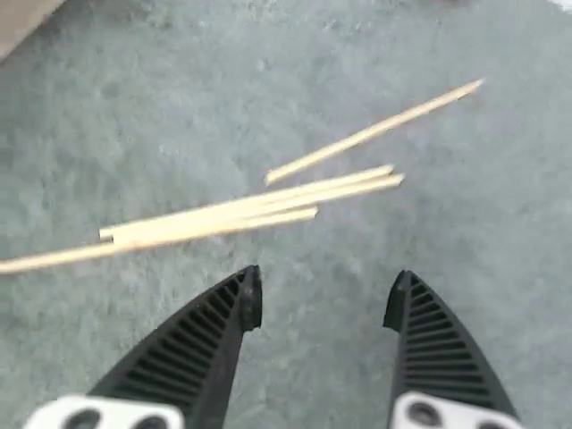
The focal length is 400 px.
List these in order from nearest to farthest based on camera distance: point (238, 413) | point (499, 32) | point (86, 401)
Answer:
point (86, 401) → point (238, 413) → point (499, 32)

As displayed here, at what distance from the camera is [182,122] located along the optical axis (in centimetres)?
25.6

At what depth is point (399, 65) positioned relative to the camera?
0.966 ft

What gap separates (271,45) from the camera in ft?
0.912

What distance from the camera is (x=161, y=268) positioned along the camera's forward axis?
23.8 centimetres

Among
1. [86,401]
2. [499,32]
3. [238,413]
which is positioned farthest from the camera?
[499,32]

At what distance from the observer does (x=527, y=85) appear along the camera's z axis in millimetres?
317

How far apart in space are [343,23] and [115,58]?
158 mm

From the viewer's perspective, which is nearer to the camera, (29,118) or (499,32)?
(29,118)

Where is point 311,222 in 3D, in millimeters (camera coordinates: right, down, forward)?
(19, 7, 258)

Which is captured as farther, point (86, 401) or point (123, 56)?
point (123, 56)

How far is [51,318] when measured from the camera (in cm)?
22.4

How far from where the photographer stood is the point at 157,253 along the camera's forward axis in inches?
9.42

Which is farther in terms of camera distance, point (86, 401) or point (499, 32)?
point (499, 32)

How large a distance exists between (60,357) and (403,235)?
216 millimetres

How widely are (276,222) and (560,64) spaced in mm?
273

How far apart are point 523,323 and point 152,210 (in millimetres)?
252

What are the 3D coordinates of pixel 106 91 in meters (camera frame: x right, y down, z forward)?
(-0.108, -0.074, 0.252)

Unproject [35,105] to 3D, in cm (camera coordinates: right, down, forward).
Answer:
(-14.7, -6.3, 24.2)

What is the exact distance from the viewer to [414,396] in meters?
0.075

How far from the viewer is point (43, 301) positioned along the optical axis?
8.83 inches

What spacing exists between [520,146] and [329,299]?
18.8cm

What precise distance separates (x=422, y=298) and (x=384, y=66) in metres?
0.222
